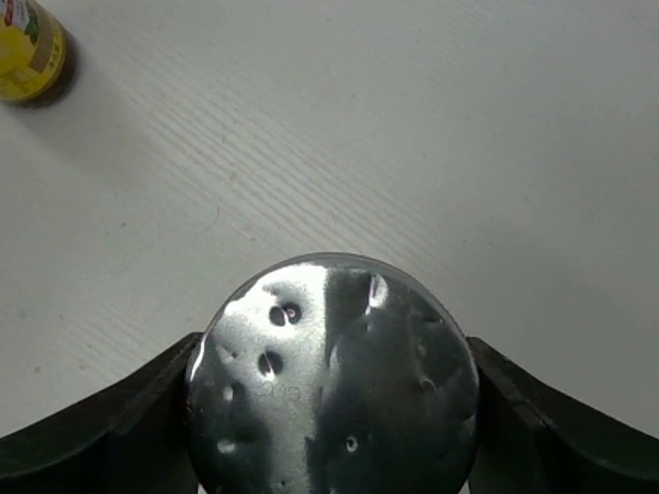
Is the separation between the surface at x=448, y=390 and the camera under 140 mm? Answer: Yes
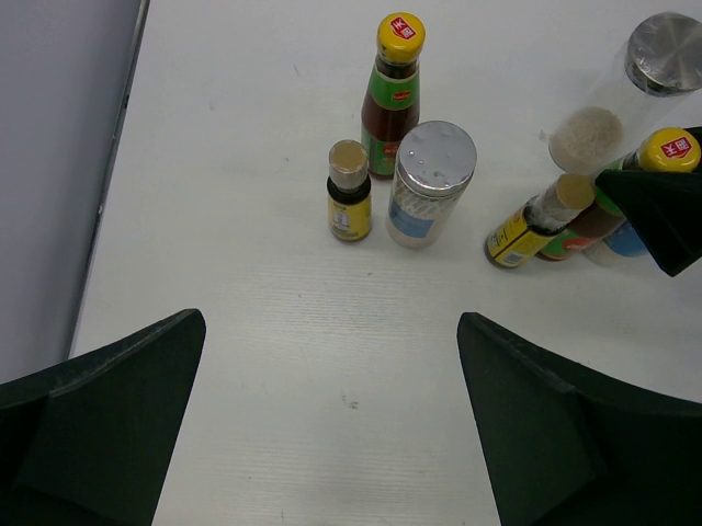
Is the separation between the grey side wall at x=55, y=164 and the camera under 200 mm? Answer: No
